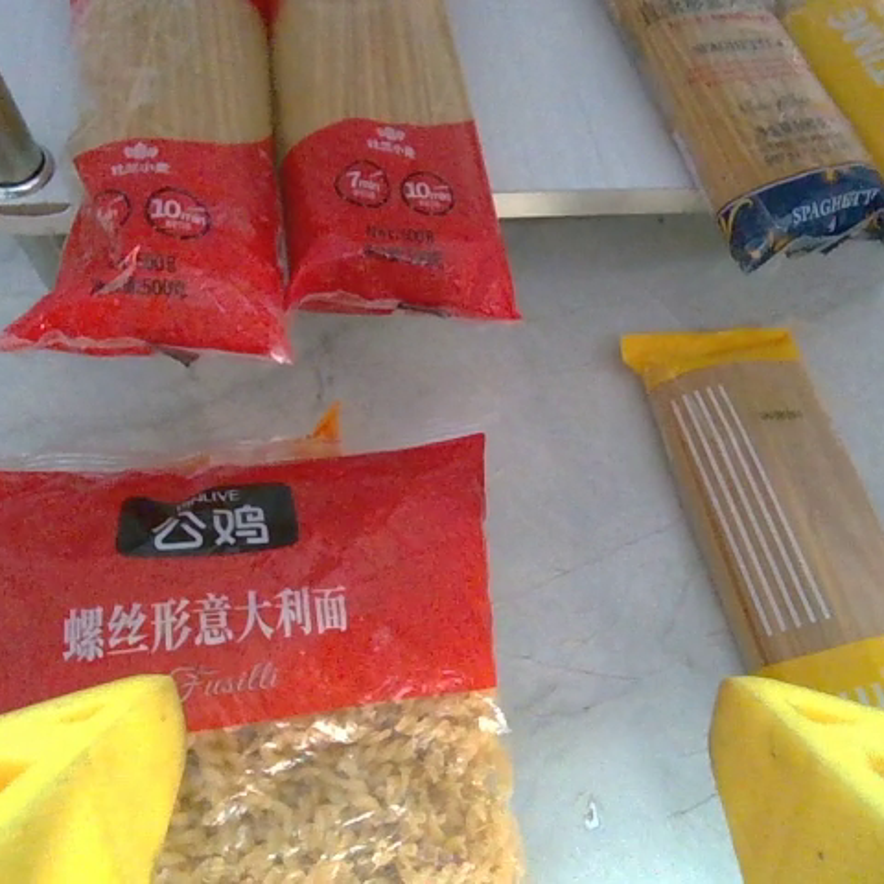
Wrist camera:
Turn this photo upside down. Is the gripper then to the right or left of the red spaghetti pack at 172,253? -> left
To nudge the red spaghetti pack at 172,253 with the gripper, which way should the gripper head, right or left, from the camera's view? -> left
